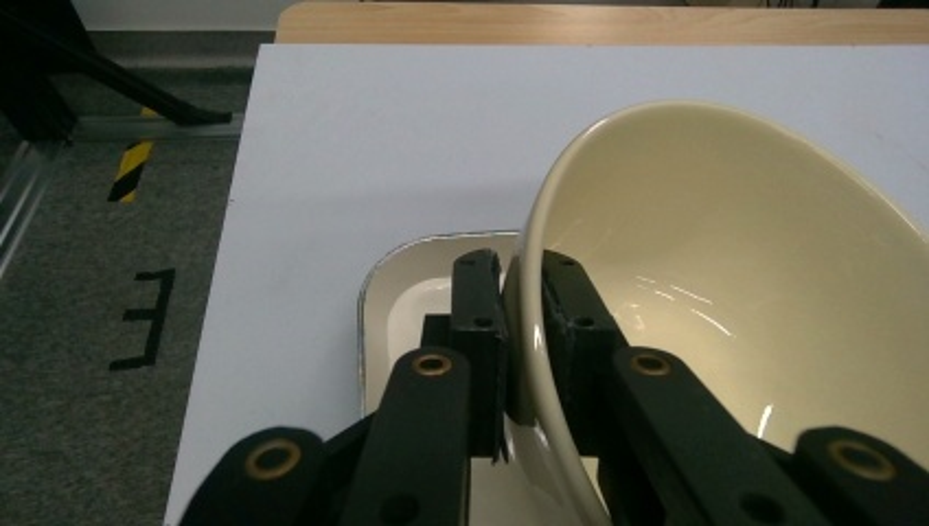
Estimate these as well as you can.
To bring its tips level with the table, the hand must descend 64 millimetres.
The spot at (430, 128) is 0 millimetres above the table.
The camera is 159 millimetres above the table.
